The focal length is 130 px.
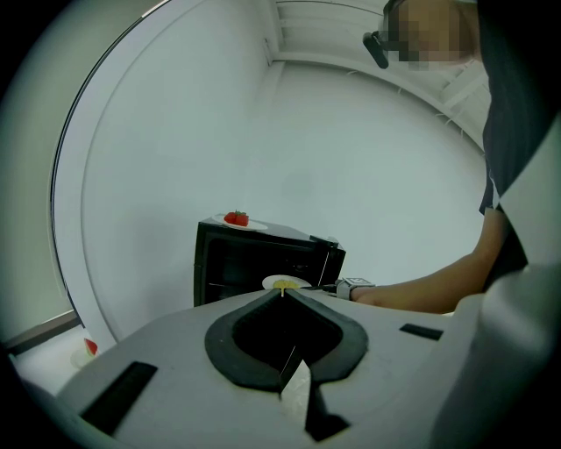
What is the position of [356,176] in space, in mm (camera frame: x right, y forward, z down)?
(595, 941, -377)

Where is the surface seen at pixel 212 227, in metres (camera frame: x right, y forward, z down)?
(-0.165, 0.295, 0.009)

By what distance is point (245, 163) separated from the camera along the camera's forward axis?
41.86 inches

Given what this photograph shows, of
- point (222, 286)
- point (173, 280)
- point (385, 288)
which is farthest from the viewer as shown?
point (173, 280)

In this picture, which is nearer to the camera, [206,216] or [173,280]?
[173,280]

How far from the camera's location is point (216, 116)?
0.61 metres

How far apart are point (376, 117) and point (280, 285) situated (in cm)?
156.4

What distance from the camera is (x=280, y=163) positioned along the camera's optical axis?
0.99m

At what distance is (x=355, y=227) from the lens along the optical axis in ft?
3.17

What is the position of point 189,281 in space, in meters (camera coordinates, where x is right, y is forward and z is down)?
(-0.576, 0.694, 0.365)

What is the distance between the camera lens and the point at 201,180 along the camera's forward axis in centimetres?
67.3

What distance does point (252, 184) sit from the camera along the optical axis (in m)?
1.02

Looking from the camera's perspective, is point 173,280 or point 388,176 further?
point 388,176

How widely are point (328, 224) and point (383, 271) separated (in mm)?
683

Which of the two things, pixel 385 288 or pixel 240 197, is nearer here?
pixel 385 288

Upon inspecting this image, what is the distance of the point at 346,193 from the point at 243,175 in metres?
0.87

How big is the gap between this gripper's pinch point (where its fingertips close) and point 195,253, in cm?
28.1

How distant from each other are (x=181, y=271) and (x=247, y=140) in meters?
1.08

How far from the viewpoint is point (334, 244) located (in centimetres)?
36.8

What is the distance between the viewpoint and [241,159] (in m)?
1.01

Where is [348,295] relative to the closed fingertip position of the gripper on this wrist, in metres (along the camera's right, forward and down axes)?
(0.133, 0.132, 0.099)

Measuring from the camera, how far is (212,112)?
0.58m

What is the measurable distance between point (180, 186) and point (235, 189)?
50.6 cm

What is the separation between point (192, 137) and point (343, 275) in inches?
54.32

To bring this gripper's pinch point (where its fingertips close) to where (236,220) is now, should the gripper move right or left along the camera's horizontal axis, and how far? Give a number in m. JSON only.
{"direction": "left", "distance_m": 0.123}

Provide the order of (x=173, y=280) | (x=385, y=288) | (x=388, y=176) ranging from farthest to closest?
(x=388, y=176), (x=173, y=280), (x=385, y=288)

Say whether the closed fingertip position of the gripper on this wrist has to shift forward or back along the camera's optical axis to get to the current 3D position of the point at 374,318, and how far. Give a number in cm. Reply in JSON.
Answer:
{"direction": "back", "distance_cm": 5.4}
